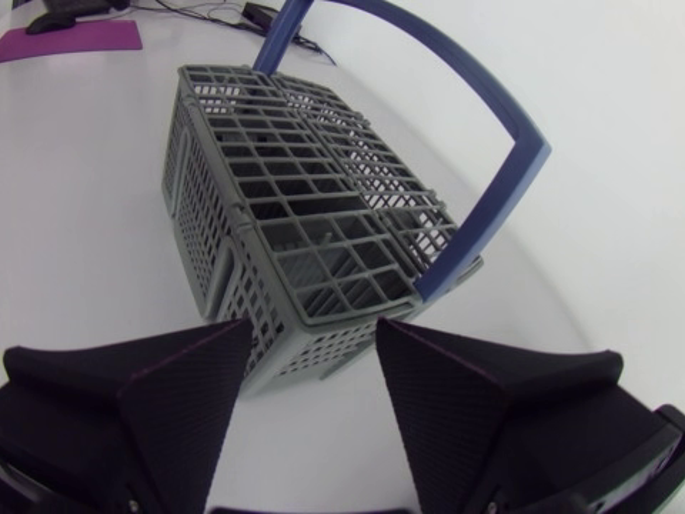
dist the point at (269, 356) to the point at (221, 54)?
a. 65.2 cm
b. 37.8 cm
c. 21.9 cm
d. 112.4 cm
a
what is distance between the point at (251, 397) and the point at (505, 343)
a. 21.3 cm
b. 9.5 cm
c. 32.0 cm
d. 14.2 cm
c
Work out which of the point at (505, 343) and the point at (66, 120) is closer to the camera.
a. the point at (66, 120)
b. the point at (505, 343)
a
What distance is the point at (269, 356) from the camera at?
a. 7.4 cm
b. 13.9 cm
b
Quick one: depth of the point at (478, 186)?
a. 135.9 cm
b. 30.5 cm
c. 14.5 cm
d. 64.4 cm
d
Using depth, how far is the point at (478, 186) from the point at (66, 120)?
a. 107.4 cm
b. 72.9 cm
b
